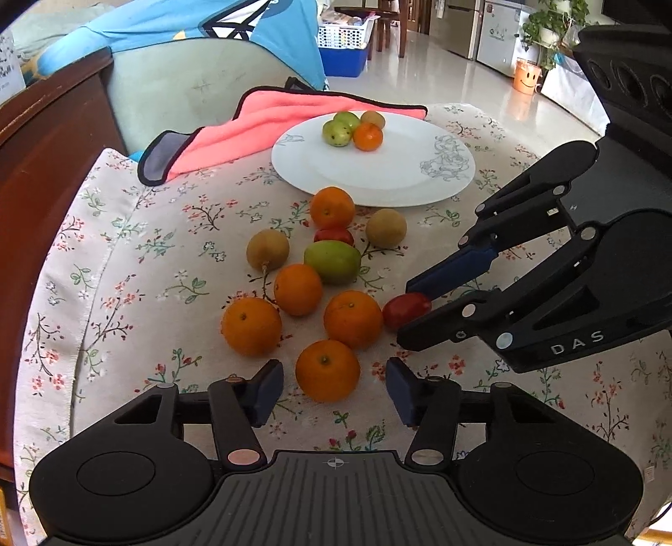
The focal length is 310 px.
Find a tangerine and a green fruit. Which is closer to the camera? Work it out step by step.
Tangerine: at (327, 370), depth: about 14.5 cm
Green fruit: at (337, 262), depth: about 18.9 cm
Comparison: 14.5 < 18.9
Closer to the camera: tangerine
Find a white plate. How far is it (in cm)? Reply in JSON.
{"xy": [421, 164], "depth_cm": 29.0}
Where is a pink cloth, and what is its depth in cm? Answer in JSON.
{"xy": [267, 114], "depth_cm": 31.6}
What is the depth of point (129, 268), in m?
0.217
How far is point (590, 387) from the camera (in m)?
0.153
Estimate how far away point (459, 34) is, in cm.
214.2
